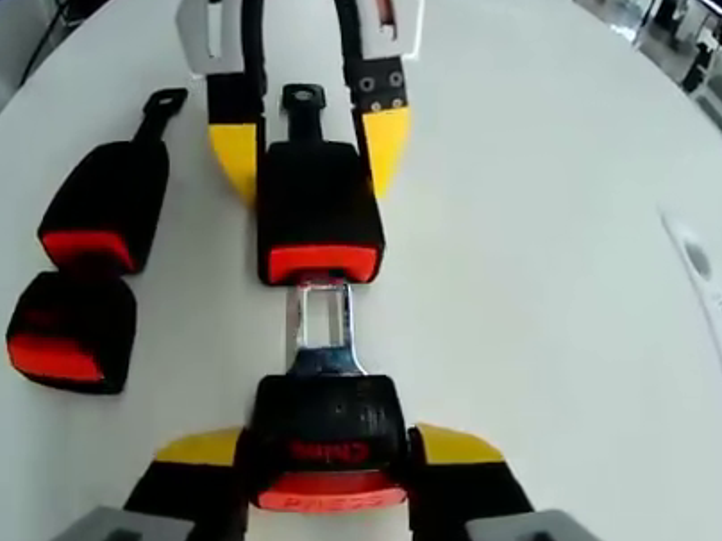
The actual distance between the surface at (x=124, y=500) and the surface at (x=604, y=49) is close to 36 inches.
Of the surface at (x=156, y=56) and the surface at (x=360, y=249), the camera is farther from the surface at (x=156, y=56).
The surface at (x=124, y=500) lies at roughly 4 inches from the camera.
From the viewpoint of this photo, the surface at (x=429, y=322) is 6 inches away.
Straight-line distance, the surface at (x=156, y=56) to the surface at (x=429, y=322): 12 inches.
